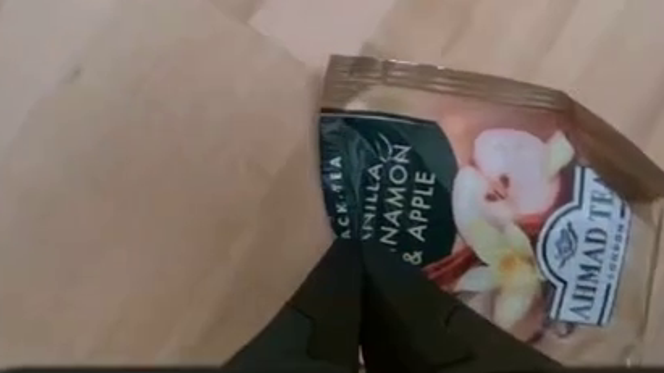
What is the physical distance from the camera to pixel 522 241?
0.106 m

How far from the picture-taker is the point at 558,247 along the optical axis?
10.7cm

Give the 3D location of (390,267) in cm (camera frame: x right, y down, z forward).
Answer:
(1.0, 1.4, 9.0)

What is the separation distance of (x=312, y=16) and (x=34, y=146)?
2.33 inches

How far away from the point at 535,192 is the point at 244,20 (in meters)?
0.068

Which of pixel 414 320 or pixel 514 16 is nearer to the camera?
pixel 414 320

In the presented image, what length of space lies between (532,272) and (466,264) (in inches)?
0.55

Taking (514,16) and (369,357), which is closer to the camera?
(369,357)

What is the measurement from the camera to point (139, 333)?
10.0cm

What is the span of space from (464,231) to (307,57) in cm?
4.7

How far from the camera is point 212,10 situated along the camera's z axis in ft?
0.333

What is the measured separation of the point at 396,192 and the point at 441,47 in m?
0.034

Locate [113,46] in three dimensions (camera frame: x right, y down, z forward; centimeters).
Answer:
(-4.2, -2.7, 9.7)

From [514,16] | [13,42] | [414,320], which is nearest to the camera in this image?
[414,320]

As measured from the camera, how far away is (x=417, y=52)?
0.366 ft

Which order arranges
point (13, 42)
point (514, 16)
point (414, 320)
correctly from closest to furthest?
point (414, 320)
point (13, 42)
point (514, 16)

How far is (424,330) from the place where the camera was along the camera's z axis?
68 mm

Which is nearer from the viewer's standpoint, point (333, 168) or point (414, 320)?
point (414, 320)

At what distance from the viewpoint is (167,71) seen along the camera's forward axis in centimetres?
10.0

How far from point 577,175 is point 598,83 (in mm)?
28

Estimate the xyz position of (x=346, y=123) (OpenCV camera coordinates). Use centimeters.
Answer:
(0.3, -1.3, 10.4)

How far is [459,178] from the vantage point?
10.5cm

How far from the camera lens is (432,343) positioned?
0.213 feet
